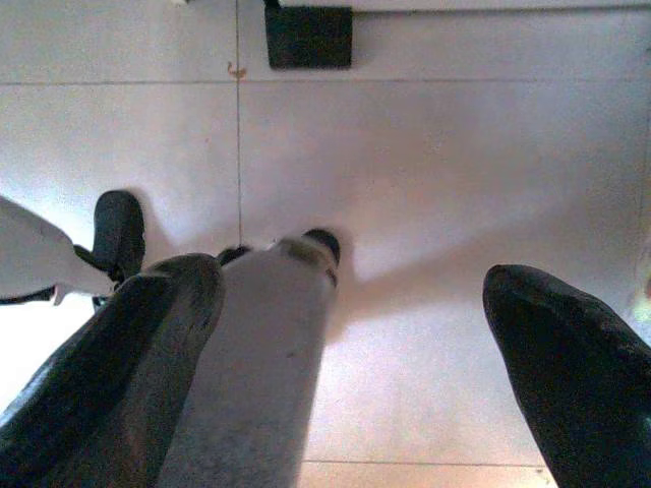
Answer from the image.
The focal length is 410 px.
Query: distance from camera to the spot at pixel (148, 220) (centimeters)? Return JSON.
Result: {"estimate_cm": 60.5}
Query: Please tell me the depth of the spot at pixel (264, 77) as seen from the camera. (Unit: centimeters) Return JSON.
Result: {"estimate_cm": 57.0}
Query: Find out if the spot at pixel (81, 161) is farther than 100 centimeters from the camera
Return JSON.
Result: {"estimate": false}
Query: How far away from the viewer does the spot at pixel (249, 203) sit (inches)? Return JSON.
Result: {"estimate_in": 23.5}
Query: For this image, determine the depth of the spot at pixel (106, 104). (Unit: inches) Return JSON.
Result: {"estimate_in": 22.7}
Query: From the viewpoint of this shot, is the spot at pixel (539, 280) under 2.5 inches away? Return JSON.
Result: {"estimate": false}
